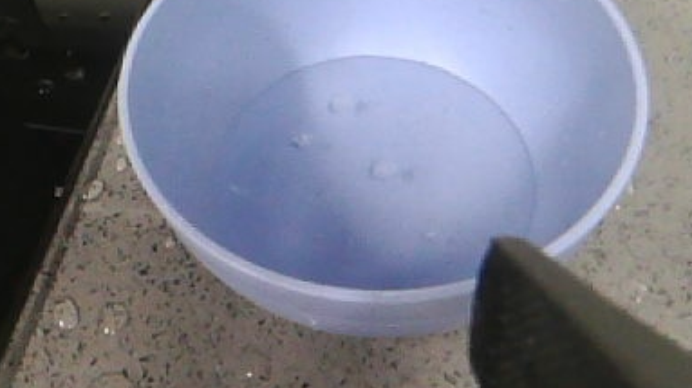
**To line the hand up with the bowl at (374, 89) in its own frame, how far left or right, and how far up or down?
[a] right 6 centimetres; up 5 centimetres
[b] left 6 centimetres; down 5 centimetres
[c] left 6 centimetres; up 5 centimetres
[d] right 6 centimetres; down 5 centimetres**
[d] right 6 centimetres; down 5 centimetres

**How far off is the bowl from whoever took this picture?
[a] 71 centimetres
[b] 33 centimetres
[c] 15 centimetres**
[b] 33 centimetres

